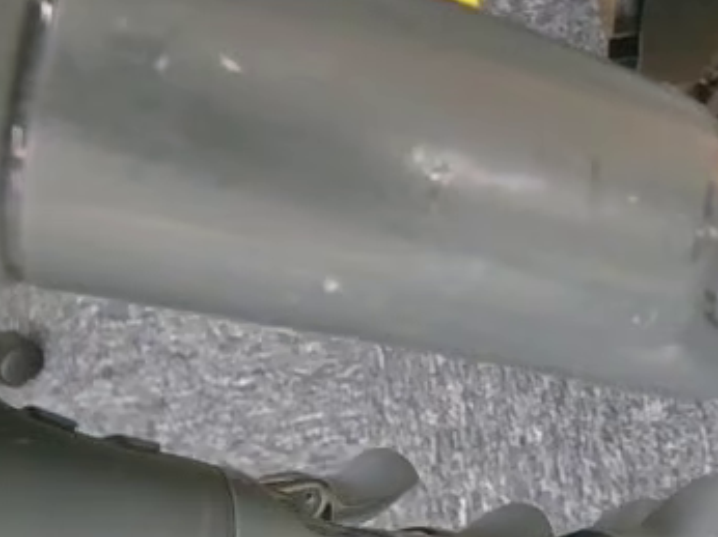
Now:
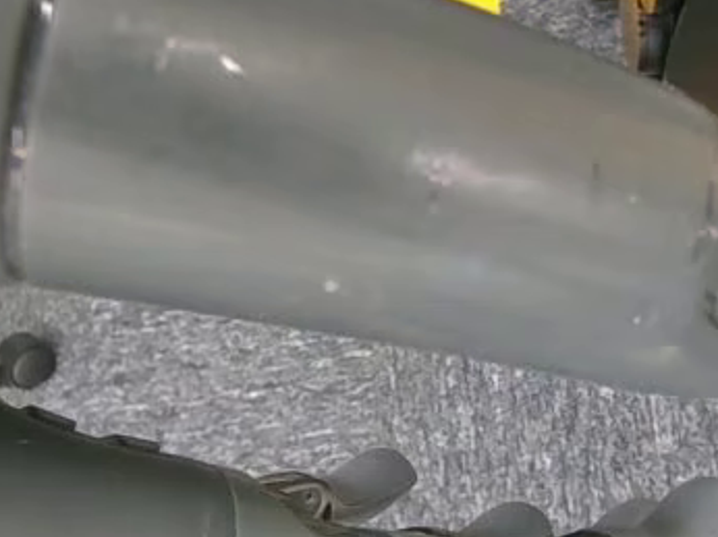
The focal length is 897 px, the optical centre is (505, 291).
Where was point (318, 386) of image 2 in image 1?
[308, 370]
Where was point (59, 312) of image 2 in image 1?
[44, 306]
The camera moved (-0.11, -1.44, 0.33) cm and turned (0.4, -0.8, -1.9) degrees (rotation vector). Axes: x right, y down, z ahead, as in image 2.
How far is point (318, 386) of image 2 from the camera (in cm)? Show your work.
In image 1: (308, 370)
Lens distortion: small
With the camera's turn undone = (308, 370) rotated by (-0.4, 0.8, 1.9) degrees = (318, 370)
Parallax in y = 370 - 386 = -16 px
Pixels from centre = 370 - 291 = 79 px
Depth = (focal length × move down - pixels from centre × move ahead) / parallax = (897 × (-1.44) - 79 × 0.33) / (-16) = (-1291.68 - 26.07) / (-16) = -1317.75 / (-16) = 82.4 cm
